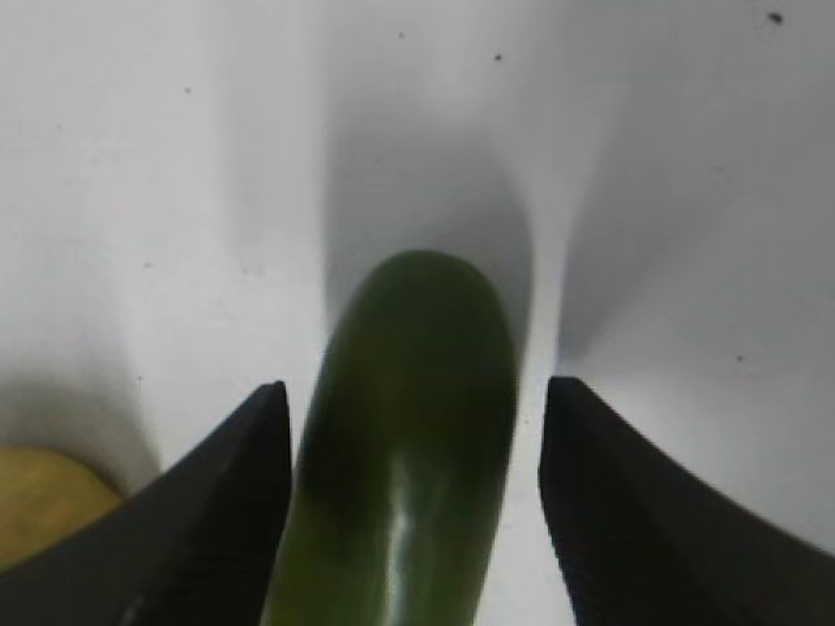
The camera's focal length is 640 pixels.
TCP centering move for the cucumber at x=386, y=541 ... 0.5 cm to the left, 1.5 cm down
